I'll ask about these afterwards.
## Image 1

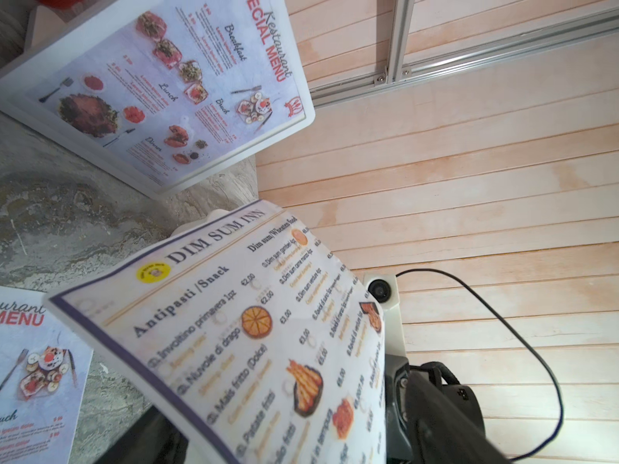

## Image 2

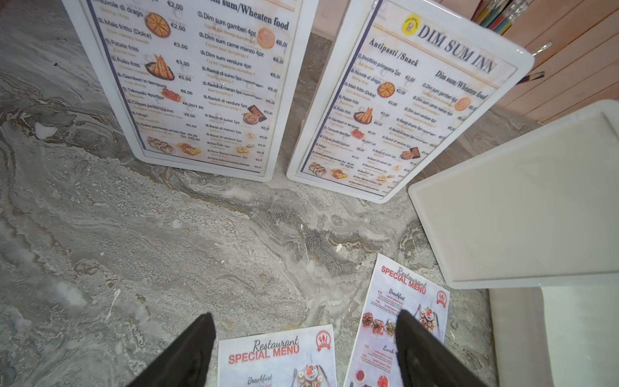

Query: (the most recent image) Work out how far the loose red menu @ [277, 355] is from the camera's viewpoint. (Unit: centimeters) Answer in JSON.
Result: {"value_cm": 25.6}
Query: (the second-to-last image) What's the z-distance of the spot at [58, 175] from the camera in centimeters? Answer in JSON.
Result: {"value_cm": 21.7}
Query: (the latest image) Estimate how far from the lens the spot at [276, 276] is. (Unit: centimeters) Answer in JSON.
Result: {"value_cm": 27.9}
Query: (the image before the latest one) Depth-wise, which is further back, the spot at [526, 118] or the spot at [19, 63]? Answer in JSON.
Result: {"value": "spot at [526, 118]"}
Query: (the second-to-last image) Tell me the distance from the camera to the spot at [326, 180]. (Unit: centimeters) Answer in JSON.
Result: {"value_cm": 70.1}
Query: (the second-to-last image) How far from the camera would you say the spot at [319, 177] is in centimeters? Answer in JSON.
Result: {"value_cm": 70.5}
